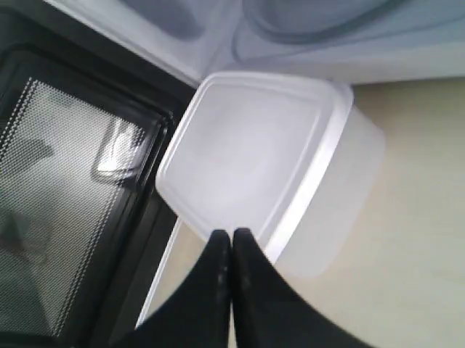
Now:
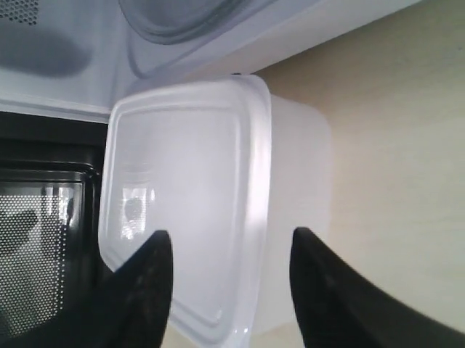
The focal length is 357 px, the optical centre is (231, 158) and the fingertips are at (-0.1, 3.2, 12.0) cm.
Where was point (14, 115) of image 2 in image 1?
[129, 52]
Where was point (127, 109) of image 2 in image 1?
[220, 81]
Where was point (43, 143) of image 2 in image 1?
[142, 82]
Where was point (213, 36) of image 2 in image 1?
[315, 47]
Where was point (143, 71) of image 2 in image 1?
[241, 57]
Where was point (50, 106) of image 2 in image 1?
[157, 57]
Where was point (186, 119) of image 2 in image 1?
[273, 100]
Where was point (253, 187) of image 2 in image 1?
[313, 164]
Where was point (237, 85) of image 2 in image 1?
[329, 88]
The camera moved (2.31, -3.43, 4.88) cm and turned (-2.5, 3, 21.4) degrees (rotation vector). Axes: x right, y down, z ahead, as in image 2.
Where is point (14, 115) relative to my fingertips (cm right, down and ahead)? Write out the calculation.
Same point in image 1: (129, 52)
Lens distortion: small
Corrected for the turn = (129, 52) rotated by (2.5, -3, -21.4) degrees = (72, 83)
Shift in x = 72 - 14 = 58 px
Pixels from centre = 72 - 231 = -159 px
Depth = (focal length · move right - pixels from centre · move ahead) / shift = (357 · 2.31 - (-159) · 4.88) / 58 = (824.67 - (-775.92)) / 58 = 1600.59 / 58 = 27.6 cm
Right of the camera ≈ -16.5 cm
Down from the camera ≈ -3.3 cm
Offset = (right, down, depth) - fingertips = (-16.5, -3.3, 27.6) - (-0.1, 3.2, 12.0) = (-16.4, -6.5, 15.6) cm
Would the fingertips close on that exact spot? no
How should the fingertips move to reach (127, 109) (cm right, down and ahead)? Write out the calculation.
Same point in image 1: (220, 81)
Lens distortion: small
Corrected for the turn = (220, 81) rotated by (2.5, -3, -21.4) degrees = (171, 77)
Shift in x = 171 - 127 = 44 px
Pixels from centre = 171 - 231 = -60 px
Depth = (focal length · move right - pixels from centre · move ahead) / shift = (357 · 2.31 - (-60) · 4.88) / 44 = (824.67 - (-292.8)) / 44 = 1117.47 / 44 = 25.4 cm
Right of the camera = (x - centre x) · depth / focal length = (127 - 231) · 25.4 / 357 = -7.4 cm
Down from the camera = (y - centre y) · depth / focal length = (109 - 158) · 25.4 / 357 = -3.5 cm
Offset = (right, down, depth) - fingertips = (-7.4, -3.5, 25.4) - (-0.1, 3.2, 12.0) = (-7.3, -6.7, 13.4) cm
Would the fingertips close on that exact spot? no
